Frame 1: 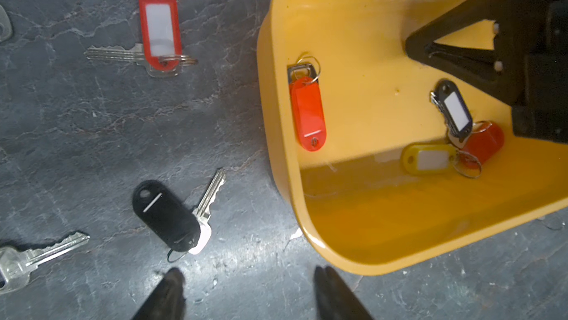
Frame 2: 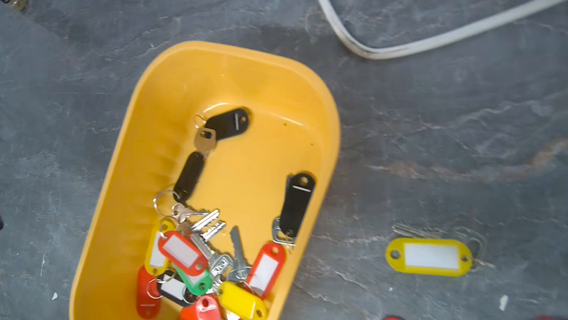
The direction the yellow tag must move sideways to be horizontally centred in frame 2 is left.
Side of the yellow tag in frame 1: right.
